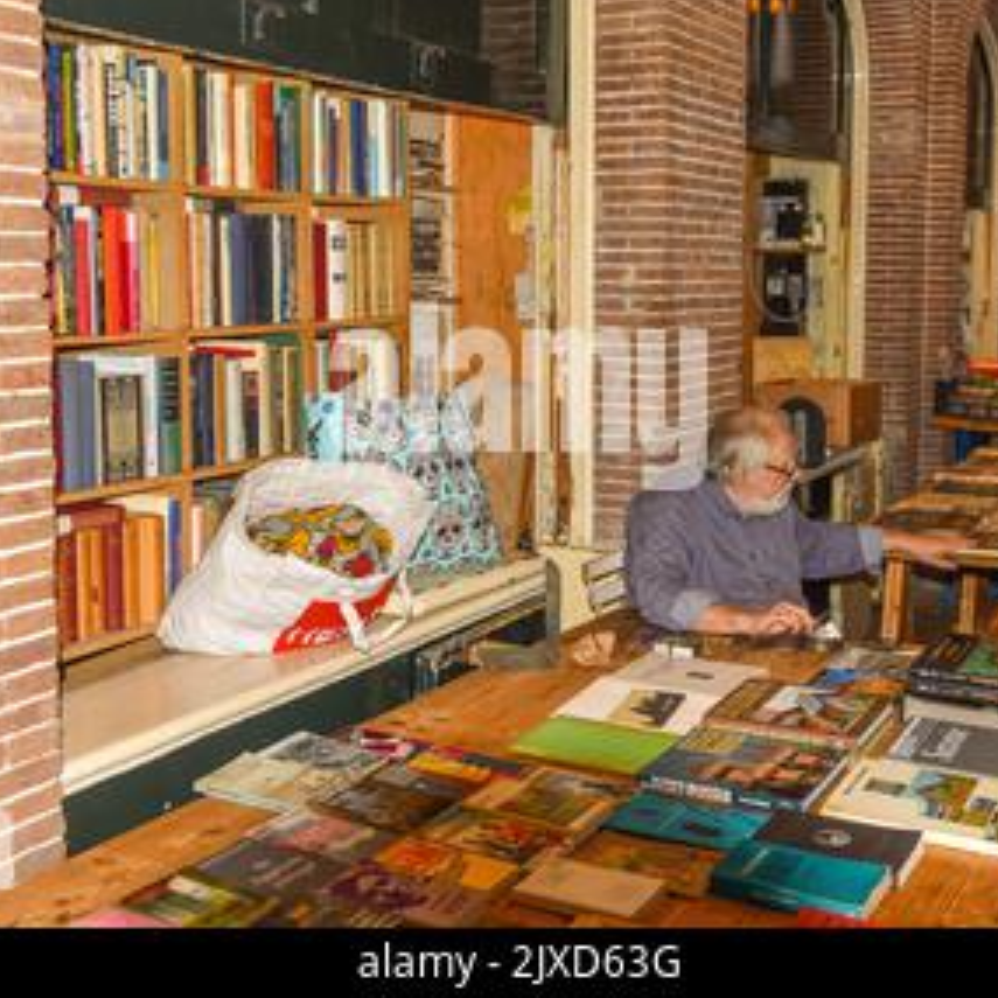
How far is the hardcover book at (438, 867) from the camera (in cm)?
213.0
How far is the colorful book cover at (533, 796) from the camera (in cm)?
237.7
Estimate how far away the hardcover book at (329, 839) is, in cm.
224.8
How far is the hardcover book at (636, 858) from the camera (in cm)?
215.6
